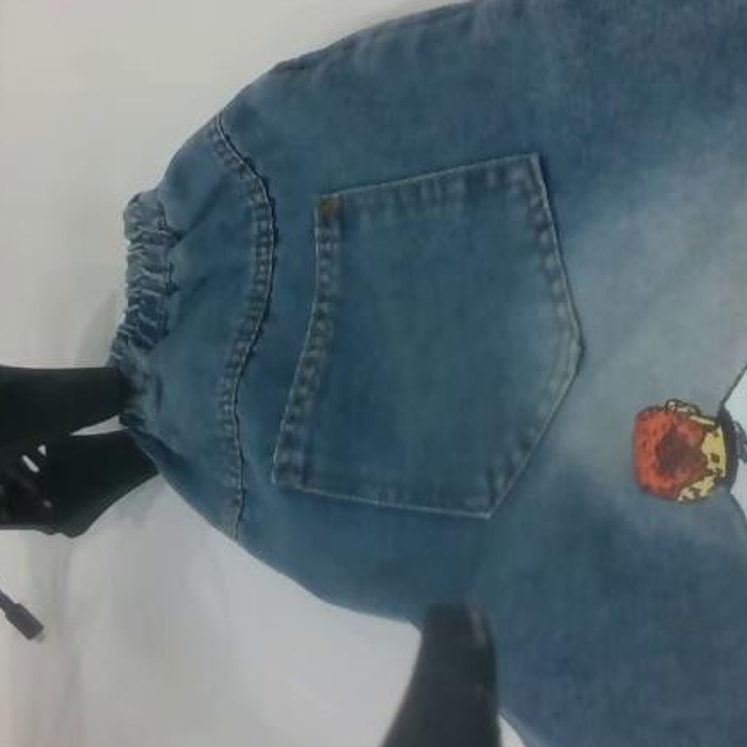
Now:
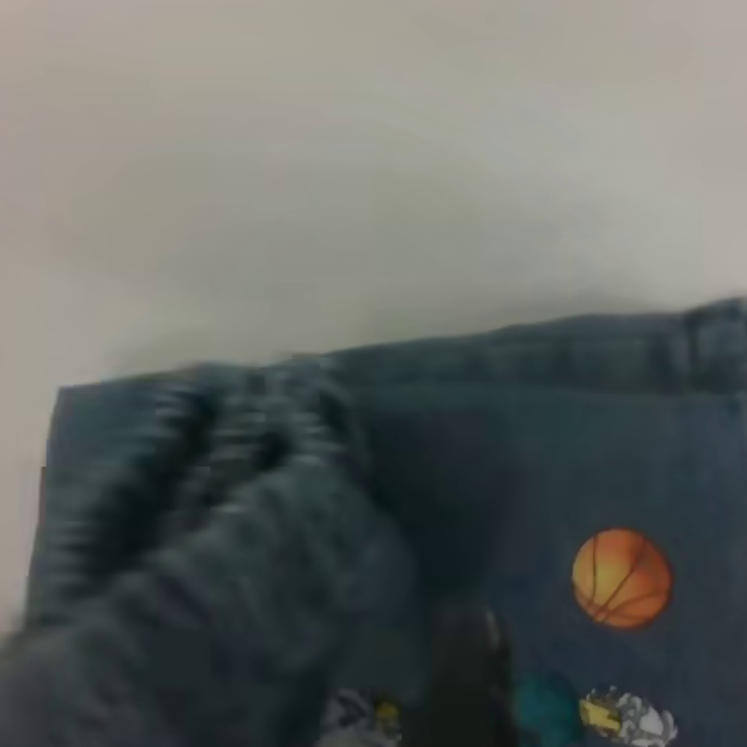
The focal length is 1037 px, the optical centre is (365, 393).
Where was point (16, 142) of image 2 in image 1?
[233, 2]
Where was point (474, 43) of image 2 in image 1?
out of view
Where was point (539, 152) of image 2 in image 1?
out of view
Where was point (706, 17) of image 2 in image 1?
out of view
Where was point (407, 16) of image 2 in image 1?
out of view
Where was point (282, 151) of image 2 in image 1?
out of view
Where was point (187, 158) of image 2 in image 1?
out of view
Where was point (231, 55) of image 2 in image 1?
out of view
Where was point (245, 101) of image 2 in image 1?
out of view
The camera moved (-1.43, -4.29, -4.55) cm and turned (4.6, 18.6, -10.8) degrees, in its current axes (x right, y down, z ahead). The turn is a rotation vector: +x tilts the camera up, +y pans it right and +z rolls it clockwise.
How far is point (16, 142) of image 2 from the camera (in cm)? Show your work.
Match in image 1: (233, 2)
Lens distortion: small
Corrected for the turn = (233, 2) rotated by (-4.6, -18.6, 10.8) degrees = (-49, 14)
Disparity in y = 14 − 142 = -128 px
Pixels from centre = 14 − 393 = -379 px
Depth = (focal length × move down − pixels from centre × move ahead) / disparity = (1037 × (-4.29) − (-379) × (-4.55)) / (-128) = (-4448.73 − 1724.45) / (-128) = -6173.18 / (-128) = 48.2 cm
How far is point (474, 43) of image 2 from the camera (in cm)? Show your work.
Match in image 1: out of view, so can't triangulate
Estimated depth ≈ 37.4 cm
